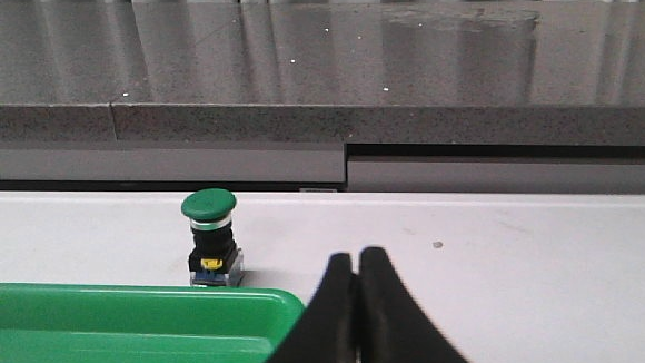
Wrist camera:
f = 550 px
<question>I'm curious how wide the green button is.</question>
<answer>Measured across, the green button comes to 3.7 cm.</answer>
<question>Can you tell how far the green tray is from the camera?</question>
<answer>The distance from the camera to the green tray comes out to 36.2 cm.</answer>
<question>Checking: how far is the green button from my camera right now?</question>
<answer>Relative to the camera, the green button sits at a depth of 38.9 cm.</answer>
